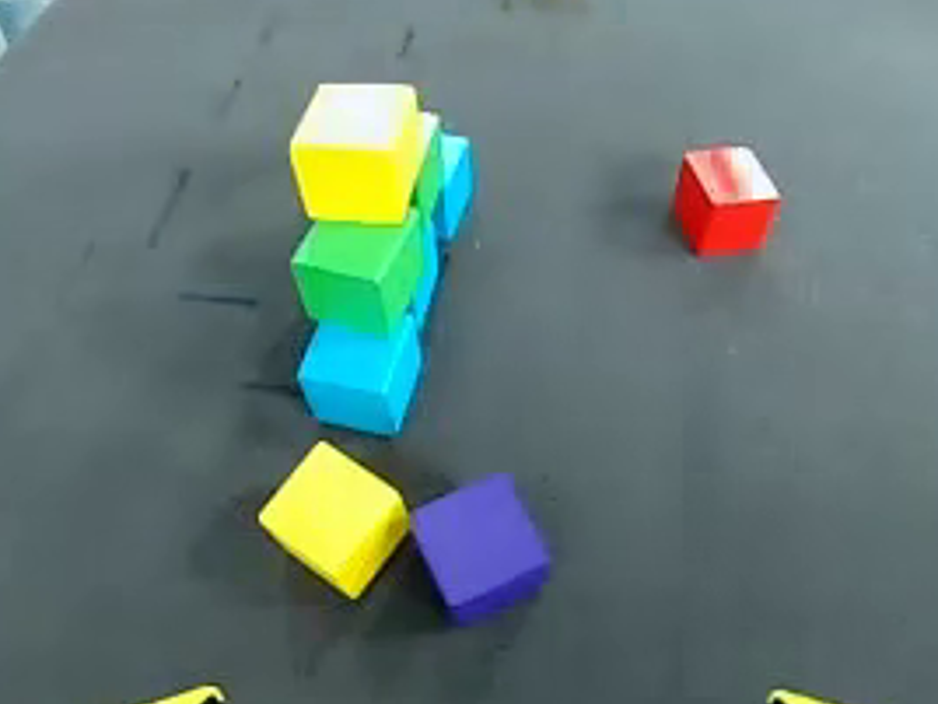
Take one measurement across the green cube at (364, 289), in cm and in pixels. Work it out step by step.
Real span ≈ 3.2 cm
Opposite edges: (355, 226), (370, 330)
Apparent span = √((370 − 355)² + (330 − 226)²) = 105 px
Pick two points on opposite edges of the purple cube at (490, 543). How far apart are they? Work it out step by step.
Real span ≈ 3.1 cm
Opposite edges: (431, 574), (531, 523)
Apparent span = √((531 − 431)² + (574 − 523)²) = 112 px
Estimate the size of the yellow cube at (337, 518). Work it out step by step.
Real span ≈ 3.6 cm
Opposite edges: (287, 480), (388, 556)
Apparent span = √((388 − 287)² + (556 − 480)²) = 126 px
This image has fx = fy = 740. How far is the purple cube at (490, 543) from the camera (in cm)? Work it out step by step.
Distance = focal length × real span / apparent span = 740 × 3.1 / 112 = 20.5 cm
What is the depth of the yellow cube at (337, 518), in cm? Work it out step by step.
Distance = focal length × real span / apparent span = 740 × 3.6 / 126 = 21.1 cm
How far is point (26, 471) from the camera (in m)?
0.242
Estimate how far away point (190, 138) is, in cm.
32.1
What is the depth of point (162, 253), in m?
0.287
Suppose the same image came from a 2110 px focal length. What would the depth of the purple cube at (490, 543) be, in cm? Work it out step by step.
Distance = focal length × real span / apparent span = 2110 × 3.1 / 112 = 58.4 cm
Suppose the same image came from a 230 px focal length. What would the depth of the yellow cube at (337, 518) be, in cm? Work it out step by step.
Distance = focal length × real span / apparent span = 230 × 3.6 / 126 = 6.6 cm
